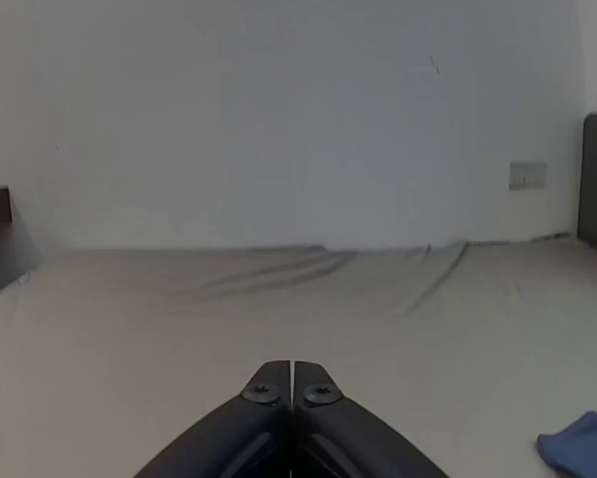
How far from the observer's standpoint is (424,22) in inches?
47.63

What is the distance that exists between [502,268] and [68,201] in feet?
4.988

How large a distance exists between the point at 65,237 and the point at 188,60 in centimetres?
81.0

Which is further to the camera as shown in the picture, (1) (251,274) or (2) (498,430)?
(1) (251,274)

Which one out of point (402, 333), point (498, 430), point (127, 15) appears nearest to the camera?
point (498, 430)

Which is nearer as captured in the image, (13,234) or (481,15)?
(481,15)

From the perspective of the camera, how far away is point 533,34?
122.1 cm

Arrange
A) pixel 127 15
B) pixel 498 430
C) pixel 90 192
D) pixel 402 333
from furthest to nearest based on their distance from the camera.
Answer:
pixel 90 192 > pixel 127 15 > pixel 402 333 > pixel 498 430

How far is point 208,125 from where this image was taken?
128.5 cm

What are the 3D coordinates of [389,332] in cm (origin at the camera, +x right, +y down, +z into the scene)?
(19.4, 20.4, 84.2)

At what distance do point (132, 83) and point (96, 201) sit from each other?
1.473 feet

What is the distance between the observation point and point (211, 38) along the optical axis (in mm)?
1204

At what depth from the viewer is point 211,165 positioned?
132.1 centimetres

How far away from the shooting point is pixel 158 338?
81.6 centimetres

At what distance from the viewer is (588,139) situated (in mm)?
1253

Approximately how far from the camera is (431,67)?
49.36 inches

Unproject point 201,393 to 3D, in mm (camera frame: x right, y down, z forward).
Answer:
(-163, 265, 646)

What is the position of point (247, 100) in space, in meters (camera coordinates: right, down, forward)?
(-0.172, -0.456, 1.266)

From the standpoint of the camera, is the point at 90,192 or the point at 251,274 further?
the point at 90,192

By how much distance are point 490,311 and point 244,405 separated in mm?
947

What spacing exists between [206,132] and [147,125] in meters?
0.213

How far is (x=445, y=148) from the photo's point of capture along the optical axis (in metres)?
1.331

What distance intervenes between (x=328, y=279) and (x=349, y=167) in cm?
41.9
